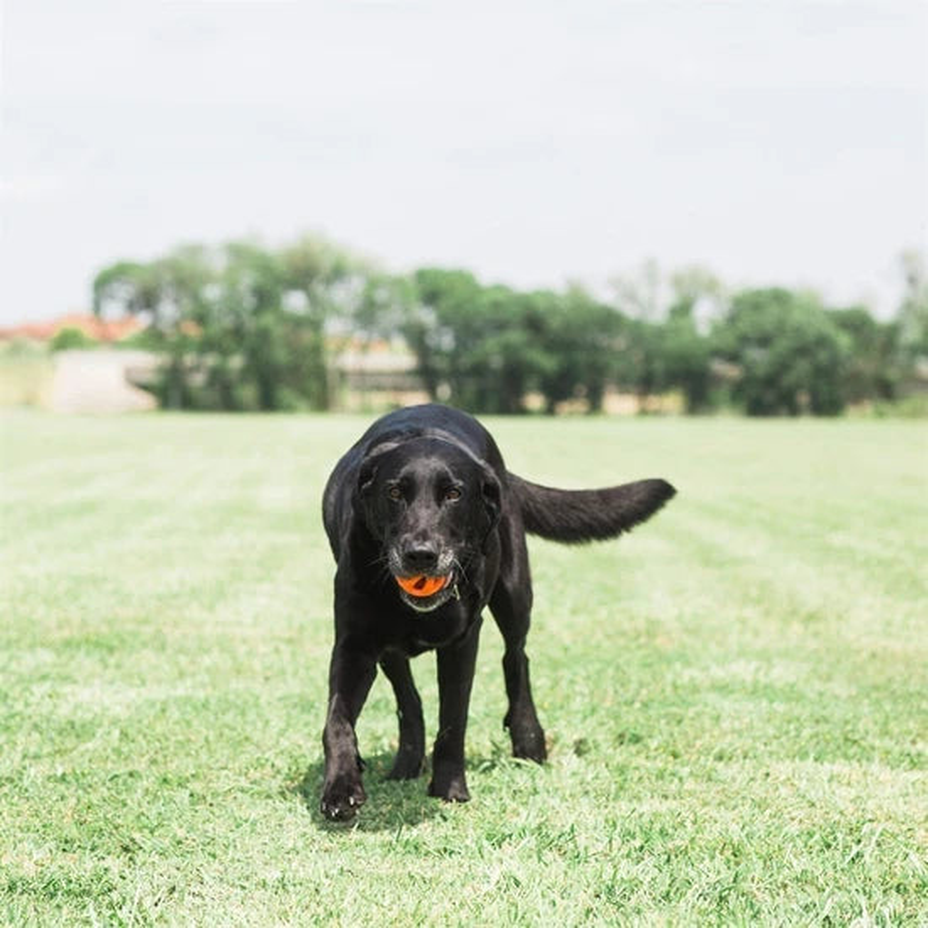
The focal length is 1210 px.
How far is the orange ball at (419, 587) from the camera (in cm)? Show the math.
Opposite edges: (396, 582), (449, 581)
Real span ≈ 17.2 cm
Apparent span = √((449 - 396)² + (582 - 581)²) = 53 px
Distance = focal length · real span / apparent span = 1210 · 17.2 / 53 = 392.7 cm
